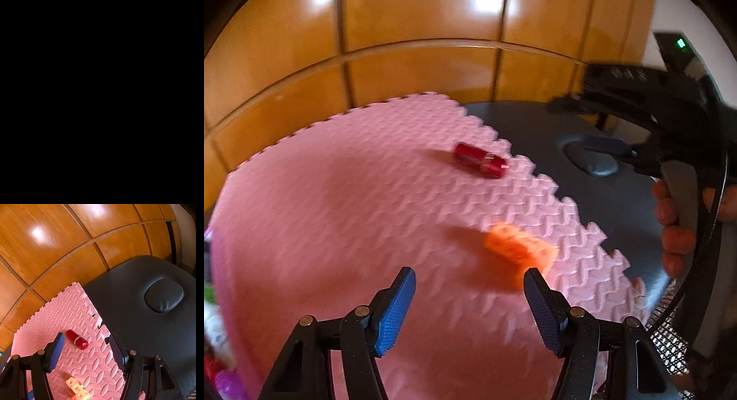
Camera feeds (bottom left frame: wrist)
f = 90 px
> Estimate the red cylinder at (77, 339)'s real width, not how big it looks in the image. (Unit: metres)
0.026
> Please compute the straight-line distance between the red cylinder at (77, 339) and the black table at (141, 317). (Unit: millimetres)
170
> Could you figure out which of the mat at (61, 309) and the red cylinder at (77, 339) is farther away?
mat
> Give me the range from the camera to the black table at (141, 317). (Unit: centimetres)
20.8
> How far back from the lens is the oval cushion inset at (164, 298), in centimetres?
19.4
